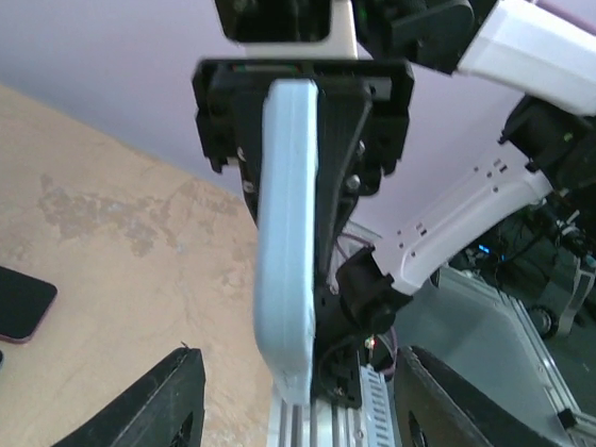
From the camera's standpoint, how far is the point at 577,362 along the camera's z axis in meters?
2.670

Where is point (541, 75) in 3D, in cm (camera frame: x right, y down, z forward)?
(19.0, -11.6, 32.3)

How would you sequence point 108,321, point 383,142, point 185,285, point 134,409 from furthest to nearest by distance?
point 185,285 → point 108,321 → point 383,142 → point 134,409

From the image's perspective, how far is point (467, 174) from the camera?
0.461 m

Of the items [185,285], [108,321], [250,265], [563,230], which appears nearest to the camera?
[108,321]

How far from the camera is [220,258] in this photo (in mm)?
594

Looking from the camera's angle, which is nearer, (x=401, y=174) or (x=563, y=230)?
(x=401, y=174)

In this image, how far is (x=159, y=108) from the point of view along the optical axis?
71.5cm

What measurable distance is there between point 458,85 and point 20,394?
71.7 centimetres

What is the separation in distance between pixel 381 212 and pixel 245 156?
2.328 ft

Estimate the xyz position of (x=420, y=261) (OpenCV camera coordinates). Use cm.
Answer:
(13.8, 4.2, 46.7)

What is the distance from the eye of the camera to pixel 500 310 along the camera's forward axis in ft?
3.039

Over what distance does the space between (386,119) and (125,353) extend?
361mm

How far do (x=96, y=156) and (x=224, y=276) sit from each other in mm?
268

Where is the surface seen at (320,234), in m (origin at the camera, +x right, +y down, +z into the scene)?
(0.008, 0.004, 0.150)

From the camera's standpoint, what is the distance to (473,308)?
0.870 m

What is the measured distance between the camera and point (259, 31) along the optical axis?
0.518ft

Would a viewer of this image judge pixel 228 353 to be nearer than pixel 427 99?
Yes

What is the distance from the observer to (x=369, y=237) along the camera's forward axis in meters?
0.859

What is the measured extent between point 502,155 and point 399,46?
243 millimetres

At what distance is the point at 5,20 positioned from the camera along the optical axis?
2.100 feet

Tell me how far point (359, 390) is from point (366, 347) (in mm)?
85

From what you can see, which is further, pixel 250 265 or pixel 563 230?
pixel 563 230
